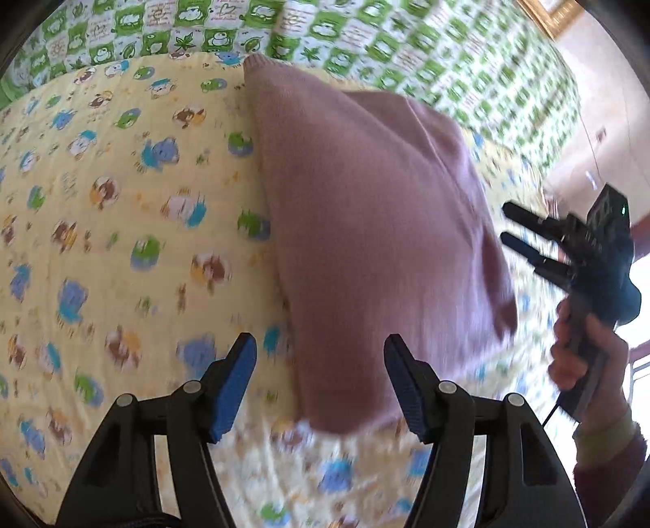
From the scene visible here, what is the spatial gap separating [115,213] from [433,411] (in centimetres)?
26.8

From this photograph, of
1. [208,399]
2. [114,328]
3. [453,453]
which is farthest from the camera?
[114,328]

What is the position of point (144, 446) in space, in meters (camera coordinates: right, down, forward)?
(-0.056, 0.055, 0.049)

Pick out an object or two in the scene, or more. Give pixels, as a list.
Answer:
- mauve knitted garment [365, 227]
- yellow bear-print sheet [101, 243]
- pale wall [601, 134]

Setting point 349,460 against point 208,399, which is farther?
point 349,460

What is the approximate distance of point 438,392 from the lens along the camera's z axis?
68mm

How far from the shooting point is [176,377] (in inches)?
5.98

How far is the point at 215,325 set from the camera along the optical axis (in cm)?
17.4

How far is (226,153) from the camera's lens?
20.8cm

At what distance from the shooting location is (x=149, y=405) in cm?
6.2

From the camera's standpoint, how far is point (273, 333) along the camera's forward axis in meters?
0.18

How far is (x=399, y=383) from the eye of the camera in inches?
3.52

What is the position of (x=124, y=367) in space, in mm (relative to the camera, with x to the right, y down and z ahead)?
(-157, 76, 142)

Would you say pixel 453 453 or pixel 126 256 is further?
pixel 126 256

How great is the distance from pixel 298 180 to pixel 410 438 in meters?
0.26

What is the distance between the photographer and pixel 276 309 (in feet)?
0.63

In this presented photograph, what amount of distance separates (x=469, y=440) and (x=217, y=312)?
0.18 m

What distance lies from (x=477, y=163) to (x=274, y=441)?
0.52m
